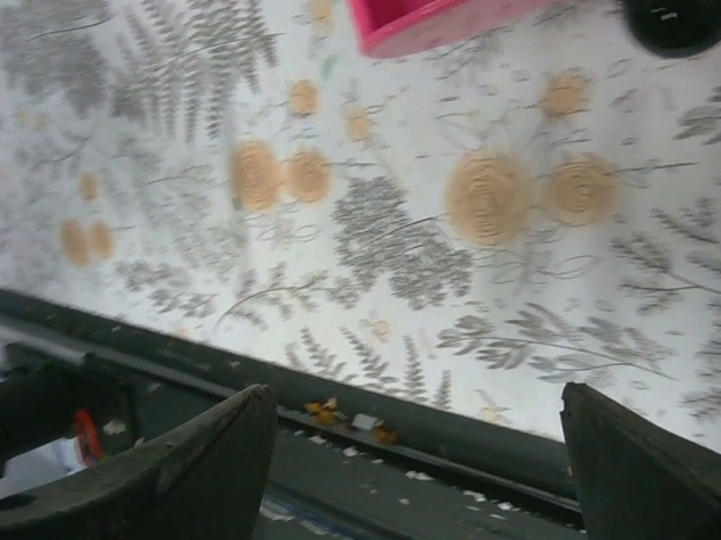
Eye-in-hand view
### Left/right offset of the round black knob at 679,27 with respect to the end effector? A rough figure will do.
right: 6 centimeters

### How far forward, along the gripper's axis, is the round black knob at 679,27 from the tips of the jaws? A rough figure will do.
6 centimeters

